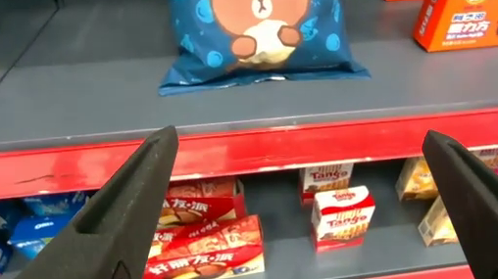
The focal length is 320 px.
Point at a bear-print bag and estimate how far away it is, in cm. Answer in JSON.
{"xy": [258, 20], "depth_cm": 27.7}
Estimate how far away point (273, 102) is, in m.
0.30
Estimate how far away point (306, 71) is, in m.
0.33
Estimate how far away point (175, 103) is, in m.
0.30
